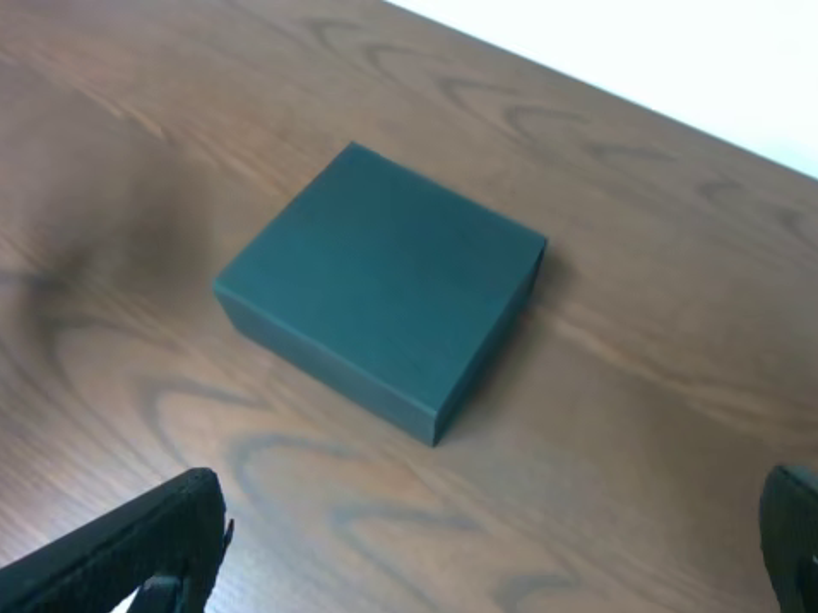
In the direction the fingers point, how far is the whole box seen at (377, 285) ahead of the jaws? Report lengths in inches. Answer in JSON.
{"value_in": 12.8}
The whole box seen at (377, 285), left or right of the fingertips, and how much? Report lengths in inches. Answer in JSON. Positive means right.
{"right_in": -3.3}
